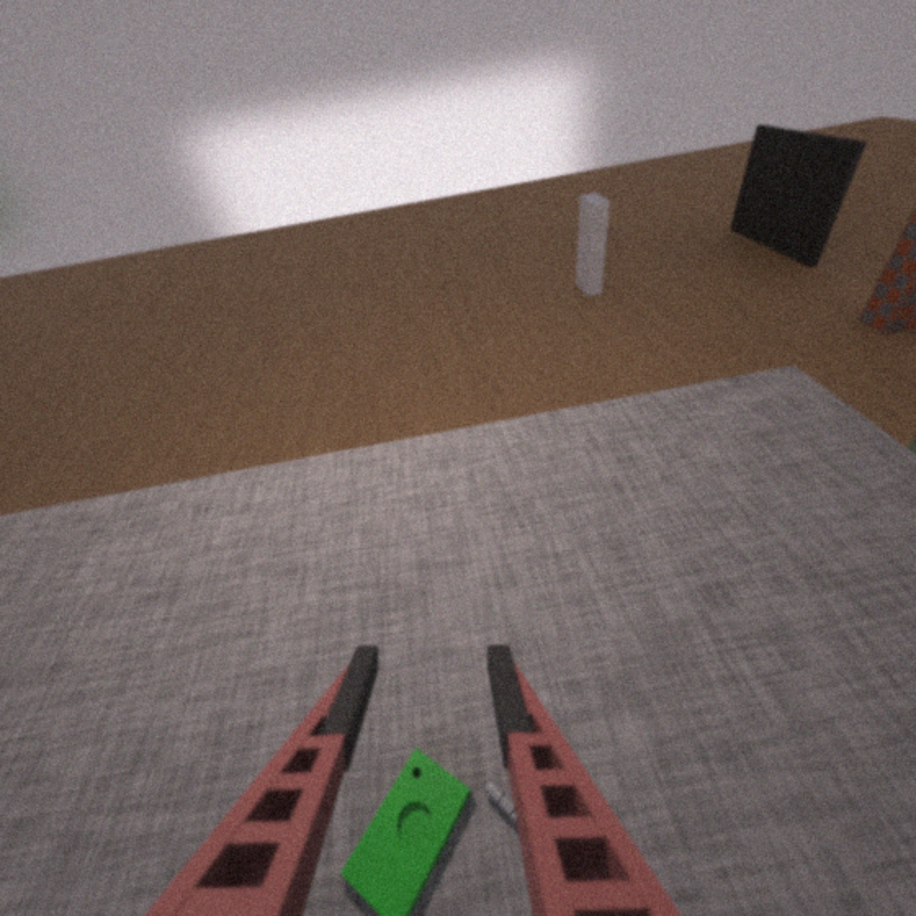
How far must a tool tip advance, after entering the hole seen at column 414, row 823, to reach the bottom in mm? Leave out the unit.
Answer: 4
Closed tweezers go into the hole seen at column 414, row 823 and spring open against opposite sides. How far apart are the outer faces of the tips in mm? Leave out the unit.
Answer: 18
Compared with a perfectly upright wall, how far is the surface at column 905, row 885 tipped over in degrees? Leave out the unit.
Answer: 90
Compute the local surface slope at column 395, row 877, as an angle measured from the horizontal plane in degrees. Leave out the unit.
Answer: 0
